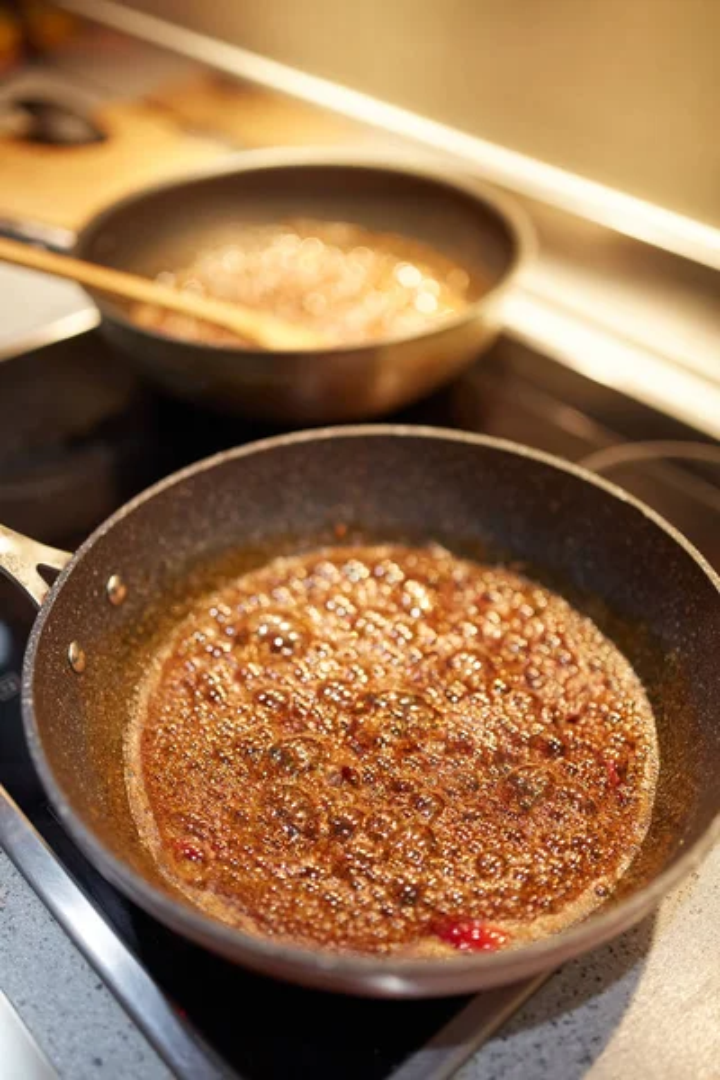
how long the pan rim seen at <337, 159> is, in m?
I'd put the pan rim seen at <337, 159> at 0.256 metres.
Of the caramel sauce seen at <393, 755> and the pan rim seen at <337, 159>, which one is farther from the camera?
Probably the pan rim.
I'd like the real length of the red chili flake seen at <470, 935>, please. (in m)
Maybe 0.028 metres.
Is the caramel sauce seen at <393, 755> small enough across to fit a 0.32 metres opening? Return a boolean.
True
gripper aperture needed for the red chili flake seen at <470, 935>, in m?
Probably around 0.012 metres.
